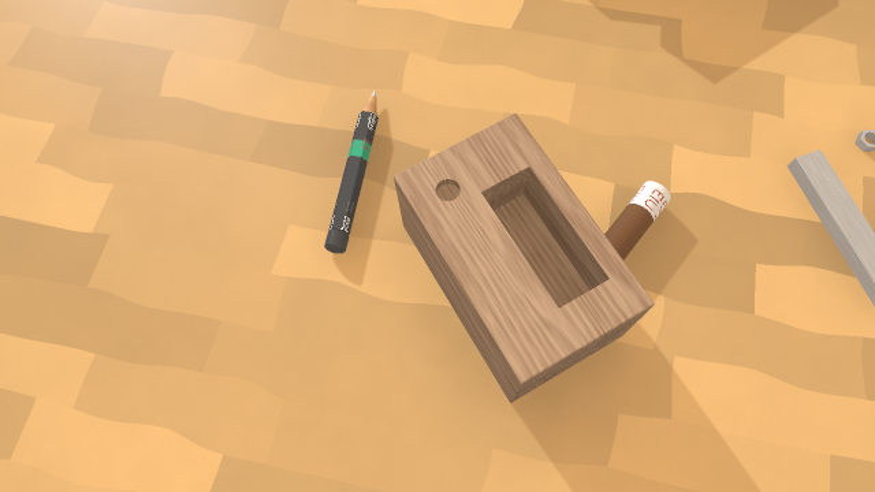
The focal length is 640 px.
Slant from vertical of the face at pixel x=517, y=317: 90°
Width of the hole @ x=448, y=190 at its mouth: 1.0 centimeters
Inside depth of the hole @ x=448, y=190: 0.4 centimeters
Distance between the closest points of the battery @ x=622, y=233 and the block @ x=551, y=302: 0.5 centimeters
